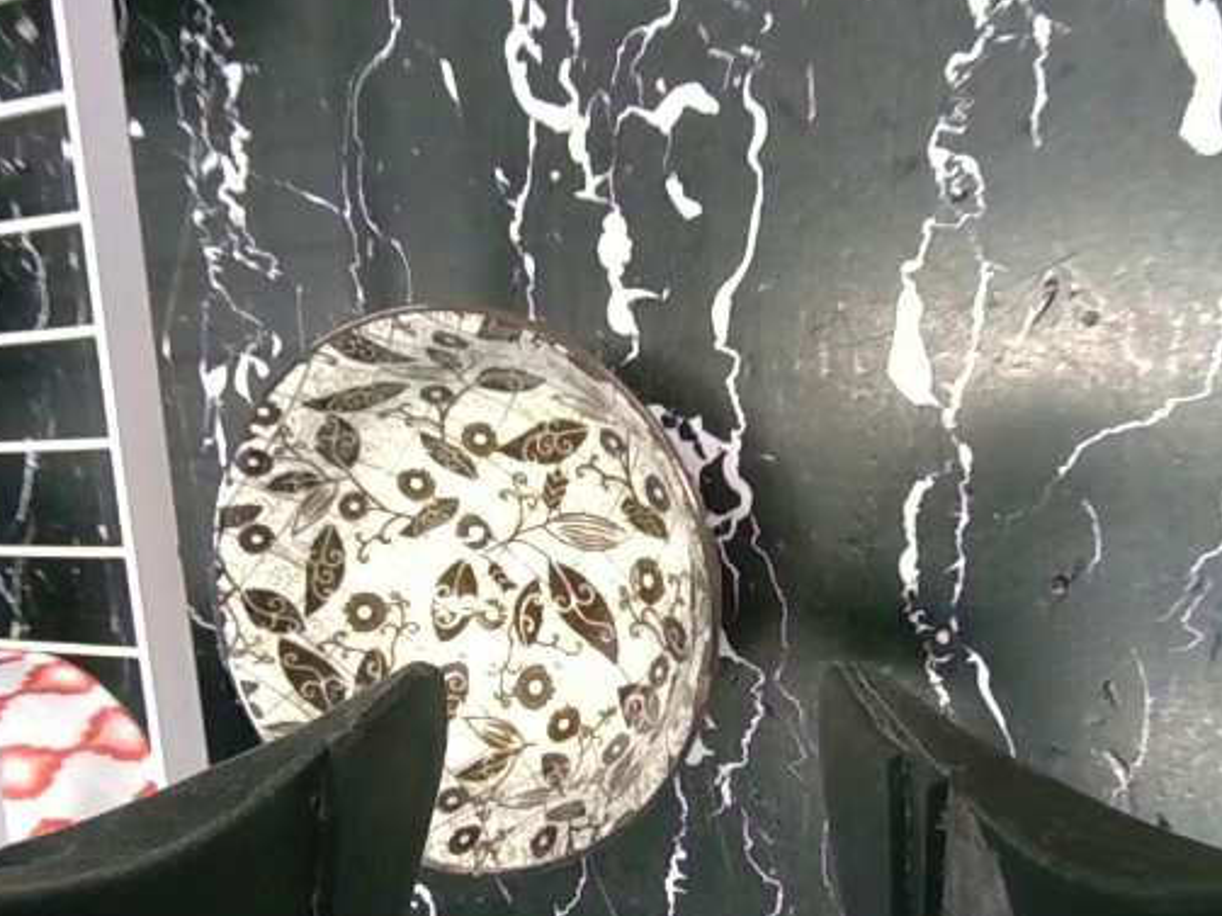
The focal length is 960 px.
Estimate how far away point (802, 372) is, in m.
0.22
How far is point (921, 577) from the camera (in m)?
0.22
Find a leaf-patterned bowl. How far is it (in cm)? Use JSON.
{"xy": [453, 496], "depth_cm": 23.6}
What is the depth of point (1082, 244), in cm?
19.7
